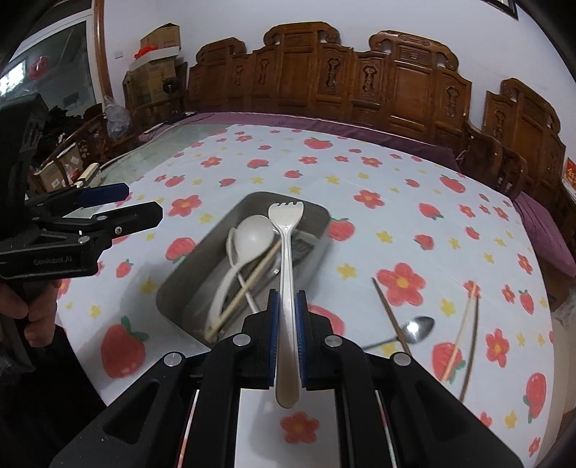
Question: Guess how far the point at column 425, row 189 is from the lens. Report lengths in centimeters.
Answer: 40.7 centimeters from the camera.

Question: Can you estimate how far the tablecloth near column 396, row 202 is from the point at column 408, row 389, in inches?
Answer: ~15.0 inches

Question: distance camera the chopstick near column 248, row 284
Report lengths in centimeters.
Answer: 24.0 centimeters or so.

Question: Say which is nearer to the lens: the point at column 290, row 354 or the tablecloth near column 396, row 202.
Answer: Looks like the point at column 290, row 354.

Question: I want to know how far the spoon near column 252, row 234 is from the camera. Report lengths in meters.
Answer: I'd say 0.287 meters.

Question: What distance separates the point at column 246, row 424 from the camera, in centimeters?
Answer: Looks like 15.0 centimeters.

